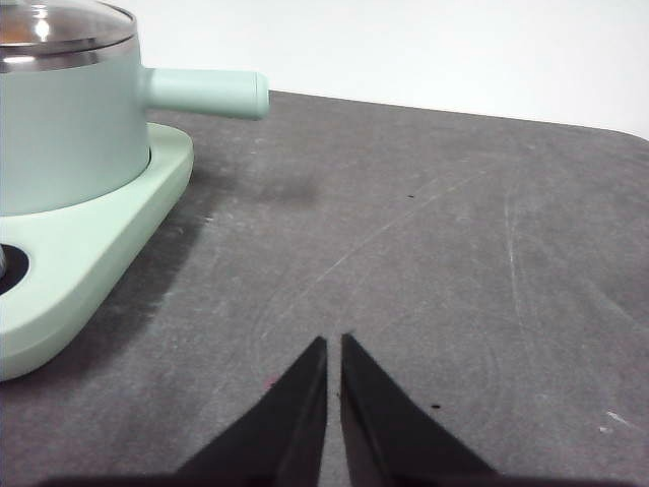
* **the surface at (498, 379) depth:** 0.27 m
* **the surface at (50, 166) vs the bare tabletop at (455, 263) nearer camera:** The surface at (50, 166)
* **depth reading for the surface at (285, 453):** 0.07 m
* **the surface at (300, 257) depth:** 0.35 m
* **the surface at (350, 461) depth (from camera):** 0.10 m
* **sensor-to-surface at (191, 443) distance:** 0.22 m
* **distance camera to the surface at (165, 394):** 0.24 m
